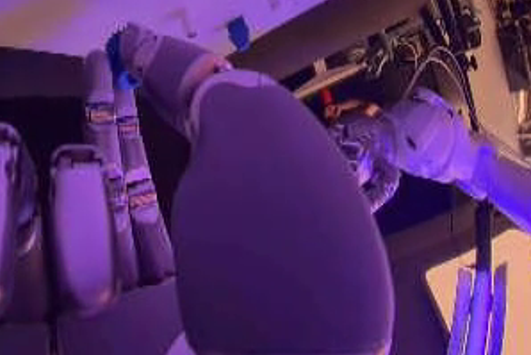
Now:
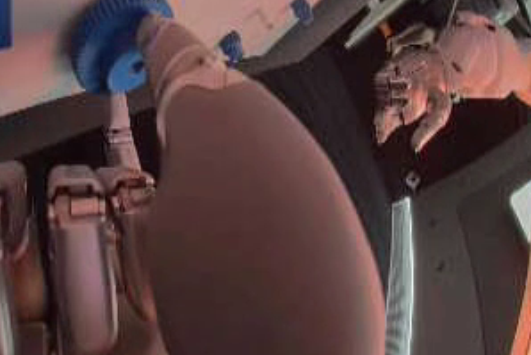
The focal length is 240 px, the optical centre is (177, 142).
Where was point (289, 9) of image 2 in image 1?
[224, 30]
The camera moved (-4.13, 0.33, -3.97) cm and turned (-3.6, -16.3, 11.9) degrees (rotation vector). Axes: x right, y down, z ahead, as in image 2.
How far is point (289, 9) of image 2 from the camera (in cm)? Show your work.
Match in image 1: (224, 30)
Lens distortion: too large to triangulate
Depth by eye ≈ 25.3 cm
